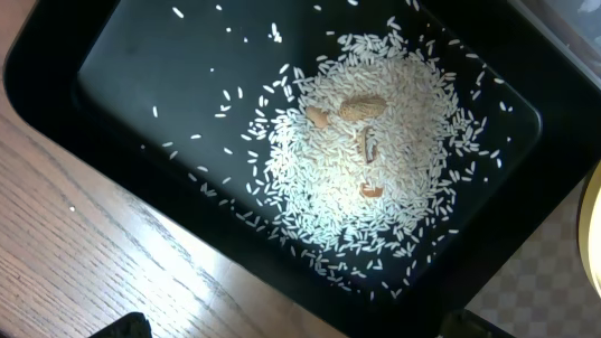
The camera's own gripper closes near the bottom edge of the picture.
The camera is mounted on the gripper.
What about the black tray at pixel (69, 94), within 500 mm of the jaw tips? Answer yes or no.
yes

